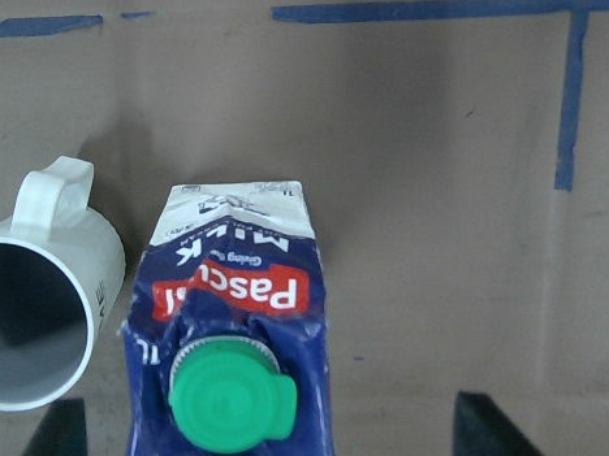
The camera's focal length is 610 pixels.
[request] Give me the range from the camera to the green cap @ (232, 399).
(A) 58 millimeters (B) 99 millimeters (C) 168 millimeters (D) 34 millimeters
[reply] C
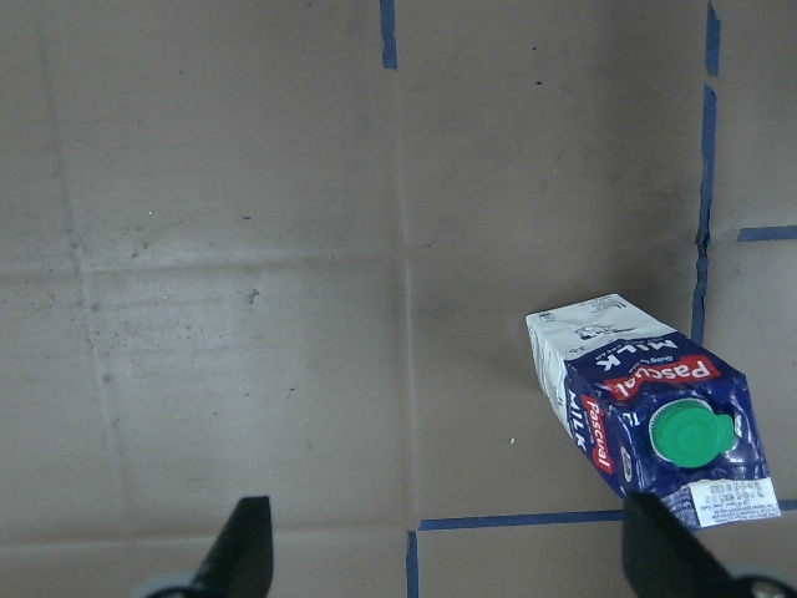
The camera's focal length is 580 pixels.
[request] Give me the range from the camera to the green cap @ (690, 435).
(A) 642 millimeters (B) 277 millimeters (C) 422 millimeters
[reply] B
